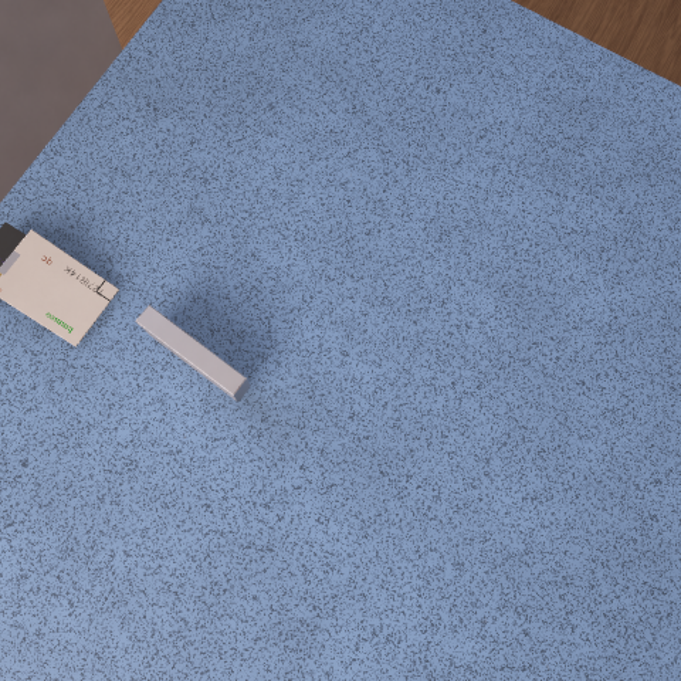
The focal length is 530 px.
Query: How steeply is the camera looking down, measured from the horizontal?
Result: 76 degrees
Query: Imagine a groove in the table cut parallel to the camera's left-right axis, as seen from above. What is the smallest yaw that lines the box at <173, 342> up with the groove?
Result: 36 degrees
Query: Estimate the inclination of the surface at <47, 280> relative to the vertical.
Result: 71 degrees
